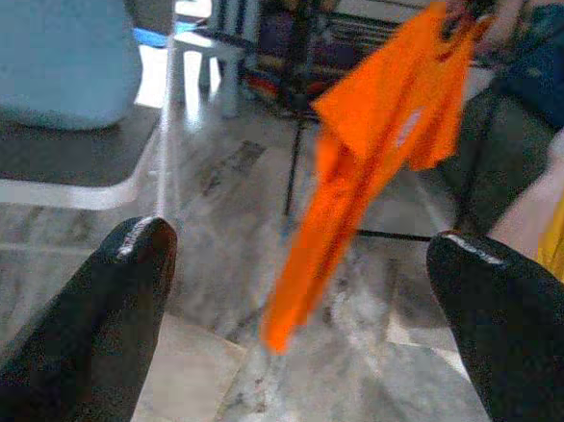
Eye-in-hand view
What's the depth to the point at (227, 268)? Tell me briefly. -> In this image, the depth of the point at (227, 268) is roughly 1035mm.
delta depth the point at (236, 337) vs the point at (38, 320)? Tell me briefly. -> In this image, the point at (236, 337) is behind the point at (38, 320) by roughly 822mm.
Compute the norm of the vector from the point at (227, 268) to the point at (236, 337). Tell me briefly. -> A straight line from the point at (227, 268) to the point at (236, 337) would be 207mm long.
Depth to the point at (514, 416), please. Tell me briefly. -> Along the camera's viewing axis, the point at (514, 416) is 70mm out.
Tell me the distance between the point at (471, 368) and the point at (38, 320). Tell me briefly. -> The point at (471, 368) and the point at (38, 320) are 85mm apart.
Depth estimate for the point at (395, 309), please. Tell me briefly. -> From the viewpoint of this photo, the point at (395, 309) is 1024mm away.
